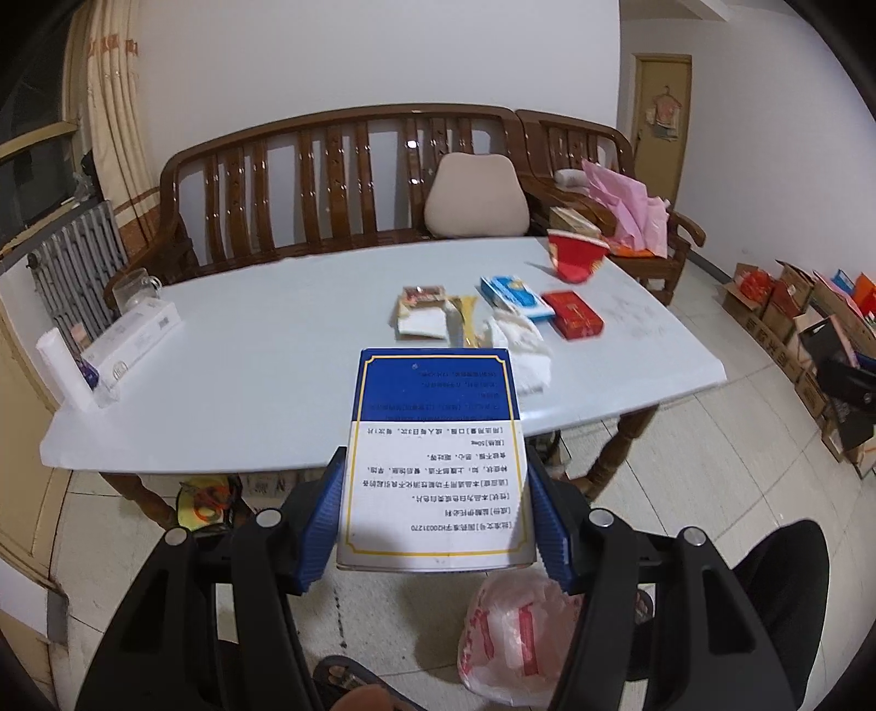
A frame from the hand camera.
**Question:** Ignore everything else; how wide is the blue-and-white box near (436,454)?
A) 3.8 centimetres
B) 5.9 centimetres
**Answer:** B

